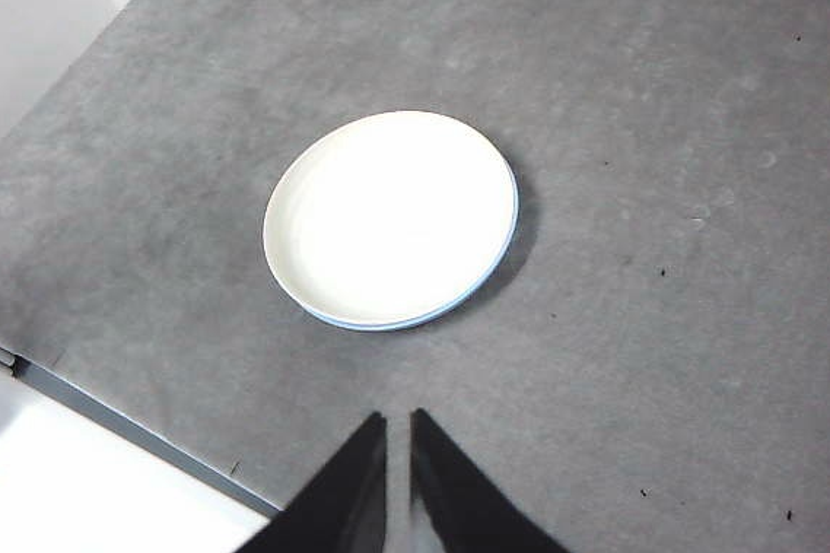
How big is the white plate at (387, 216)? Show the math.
Actual size ≈ 19.7 cm
Edges: (303, 307), (479, 132)
Size in the image = √((479 − 303)² + (307 − 132)²) = 248 px
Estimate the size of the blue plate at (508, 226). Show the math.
Actual size ≈ 19.7 cm
Edges: (303, 307), (478, 131)
Size in the image = √((478 − 303)² + (307 − 131)²) = 248 px
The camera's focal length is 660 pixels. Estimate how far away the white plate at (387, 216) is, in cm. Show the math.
Distance = focal length × actual size ÷ size in the image = 660 × 19.7 ÷ 248 = 52.4 cm
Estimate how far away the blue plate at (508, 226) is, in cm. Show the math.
Distance = focal length × actual size ÷ size in the image = 660 × 19.7 ÷ 248 = 52.4 cm
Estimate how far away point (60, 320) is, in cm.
59.9
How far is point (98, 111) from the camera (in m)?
0.76
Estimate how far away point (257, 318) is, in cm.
53.6
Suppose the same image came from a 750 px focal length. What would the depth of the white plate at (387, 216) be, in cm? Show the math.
Distance = focal length × actual size ÷ size in the image = 750 × 19.7 ÷ 248 = 59.6 cm
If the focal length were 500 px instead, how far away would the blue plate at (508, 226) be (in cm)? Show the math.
Distance = focal length × actual size ÷ size in the image = 500 × 19.7 ÷ 248 = 39.7 cm
